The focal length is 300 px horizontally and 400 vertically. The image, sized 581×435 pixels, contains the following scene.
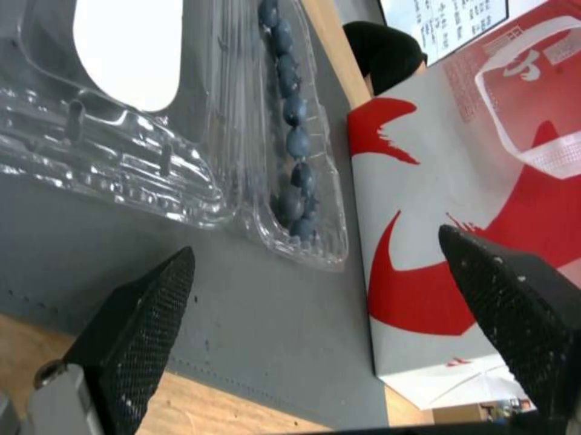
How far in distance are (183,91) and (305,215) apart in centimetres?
10.0

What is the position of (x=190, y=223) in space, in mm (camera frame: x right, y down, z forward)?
(-45, 2, 131)

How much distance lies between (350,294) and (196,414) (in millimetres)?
193

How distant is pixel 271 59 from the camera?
245 millimetres

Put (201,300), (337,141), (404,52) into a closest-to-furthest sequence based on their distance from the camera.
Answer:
(201,300) → (337,141) → (404,52)

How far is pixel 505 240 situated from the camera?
25.5 cm

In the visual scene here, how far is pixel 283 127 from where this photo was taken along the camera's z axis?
0.232 meters

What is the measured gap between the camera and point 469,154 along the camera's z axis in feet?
1.004

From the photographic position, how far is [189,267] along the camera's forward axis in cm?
10.8

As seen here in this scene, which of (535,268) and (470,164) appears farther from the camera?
(470,164)

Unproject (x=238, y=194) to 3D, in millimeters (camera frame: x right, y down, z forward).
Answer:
(-29, -10, 163)

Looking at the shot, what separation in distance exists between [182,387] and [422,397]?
0.983 feet

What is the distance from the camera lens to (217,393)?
123mm

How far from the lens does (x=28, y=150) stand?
0.277ft

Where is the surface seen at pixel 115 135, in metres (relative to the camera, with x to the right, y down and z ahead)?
(-0.065, -0.023, 0.107)

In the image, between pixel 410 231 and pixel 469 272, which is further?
pixel 410 231

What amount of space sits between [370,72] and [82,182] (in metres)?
1.785

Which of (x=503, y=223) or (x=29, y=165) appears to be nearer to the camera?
(x=29, y=165)

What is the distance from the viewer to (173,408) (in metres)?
0.104

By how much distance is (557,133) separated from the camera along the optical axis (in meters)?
0.250

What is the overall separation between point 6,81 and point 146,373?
0.074 meters

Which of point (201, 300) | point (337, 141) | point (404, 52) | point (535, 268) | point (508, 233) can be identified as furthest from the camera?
point (404, 52)

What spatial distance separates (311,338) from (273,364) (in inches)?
1.86
